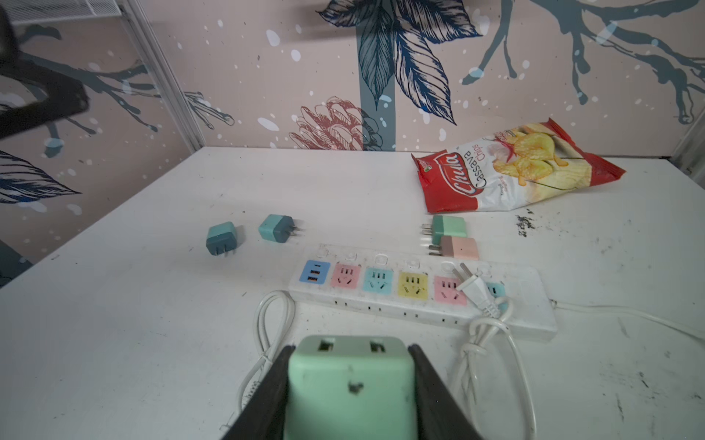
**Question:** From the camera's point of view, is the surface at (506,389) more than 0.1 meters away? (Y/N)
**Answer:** Y

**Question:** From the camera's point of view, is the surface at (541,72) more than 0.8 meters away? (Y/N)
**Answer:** N

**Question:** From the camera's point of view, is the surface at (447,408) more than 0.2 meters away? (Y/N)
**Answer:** N

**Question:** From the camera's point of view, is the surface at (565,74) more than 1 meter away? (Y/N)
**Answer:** N

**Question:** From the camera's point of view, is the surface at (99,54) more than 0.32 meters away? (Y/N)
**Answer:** Y

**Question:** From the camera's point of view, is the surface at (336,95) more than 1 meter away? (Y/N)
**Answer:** N

